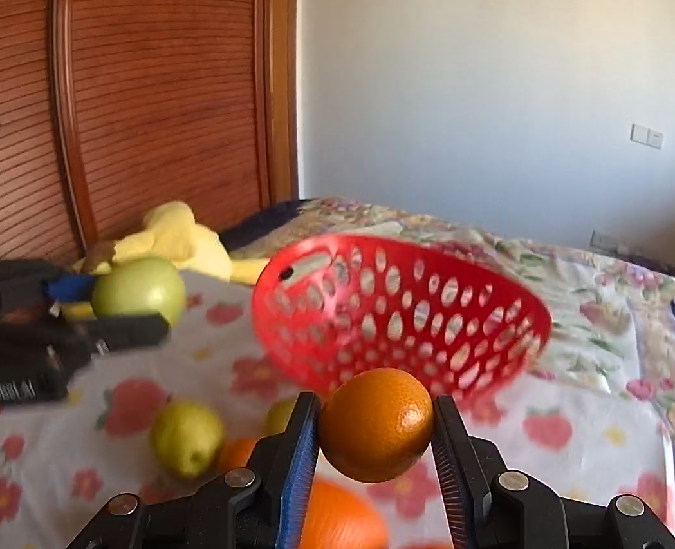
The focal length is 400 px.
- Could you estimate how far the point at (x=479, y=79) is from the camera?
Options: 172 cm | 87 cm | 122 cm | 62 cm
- 172 cm
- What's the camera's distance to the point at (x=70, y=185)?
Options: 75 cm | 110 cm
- 75 cm
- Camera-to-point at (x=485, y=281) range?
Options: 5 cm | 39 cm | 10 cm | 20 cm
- 39 cm
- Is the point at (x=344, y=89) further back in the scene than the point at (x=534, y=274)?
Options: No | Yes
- Yes
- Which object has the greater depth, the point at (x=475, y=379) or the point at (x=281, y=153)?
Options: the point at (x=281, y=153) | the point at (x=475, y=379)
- the point at (x=281, y=153)
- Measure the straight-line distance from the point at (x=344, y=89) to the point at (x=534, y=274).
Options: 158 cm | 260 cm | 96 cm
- 158 cm
